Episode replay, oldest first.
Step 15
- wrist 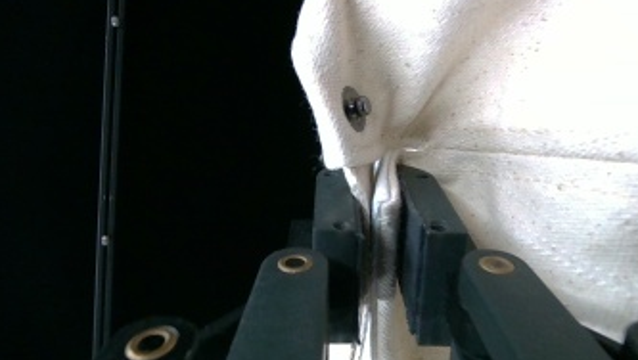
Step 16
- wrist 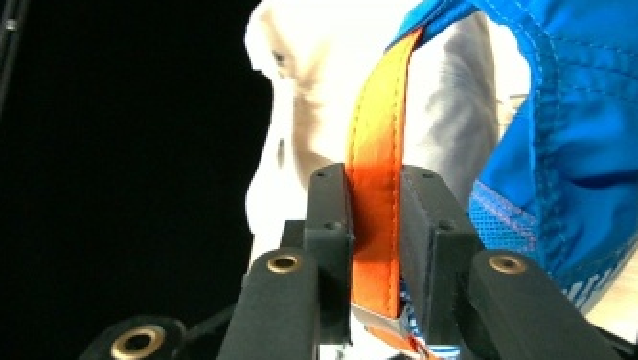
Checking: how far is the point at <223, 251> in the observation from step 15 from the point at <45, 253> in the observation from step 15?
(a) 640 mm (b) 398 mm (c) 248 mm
(b)
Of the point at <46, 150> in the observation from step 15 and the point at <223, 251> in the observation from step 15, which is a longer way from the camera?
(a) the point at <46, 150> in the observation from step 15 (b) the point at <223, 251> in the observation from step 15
(b)
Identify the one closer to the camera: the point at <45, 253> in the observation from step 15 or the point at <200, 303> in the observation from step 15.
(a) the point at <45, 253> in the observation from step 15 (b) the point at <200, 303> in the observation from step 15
(a)
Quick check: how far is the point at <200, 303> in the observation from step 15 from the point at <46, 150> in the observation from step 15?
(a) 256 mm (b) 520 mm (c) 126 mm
(b)
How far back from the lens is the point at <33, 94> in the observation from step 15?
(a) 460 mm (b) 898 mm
(b)
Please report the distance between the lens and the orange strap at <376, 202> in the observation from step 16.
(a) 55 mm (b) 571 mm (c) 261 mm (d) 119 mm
(d)
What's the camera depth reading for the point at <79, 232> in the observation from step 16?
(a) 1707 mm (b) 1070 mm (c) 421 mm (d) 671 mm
(b)
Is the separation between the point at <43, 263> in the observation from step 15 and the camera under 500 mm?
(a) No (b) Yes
(a)
